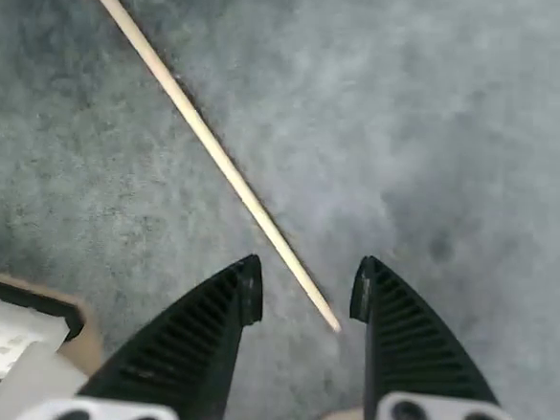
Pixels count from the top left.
- Tell me the distance from the viewpoint to the spot at (184, 117). [inches] Say it as you would aloud.
- Eight inches.
- Need depth of the spot at (428, 186) from the camera. [inches] Say it as you would aloud.
- Eight inches.
- I want to know how far the loose wooden chopstick @ (202, 130) is from the camera. [inches] Say it as you would aloud.
- Eight inches.
